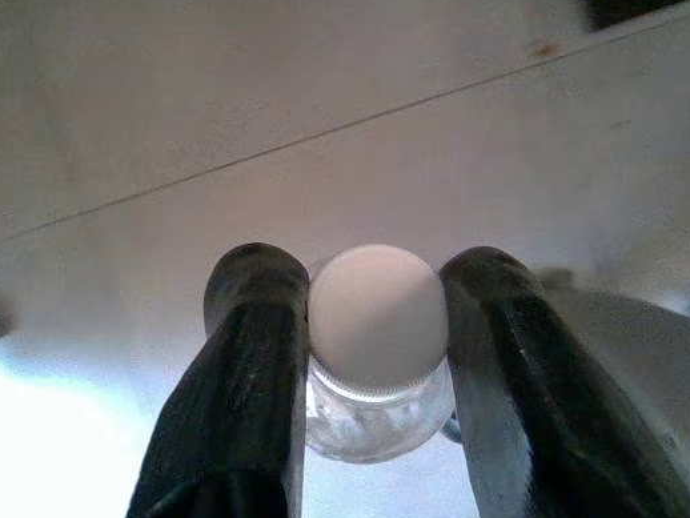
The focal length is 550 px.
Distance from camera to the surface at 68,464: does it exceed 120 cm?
No

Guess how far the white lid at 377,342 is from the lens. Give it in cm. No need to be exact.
9 cm

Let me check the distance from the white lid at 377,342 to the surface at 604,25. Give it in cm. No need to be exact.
64 cm

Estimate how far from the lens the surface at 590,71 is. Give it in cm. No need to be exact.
60 cm

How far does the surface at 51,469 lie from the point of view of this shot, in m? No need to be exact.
0.80 m

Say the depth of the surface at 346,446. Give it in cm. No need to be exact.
11 cm

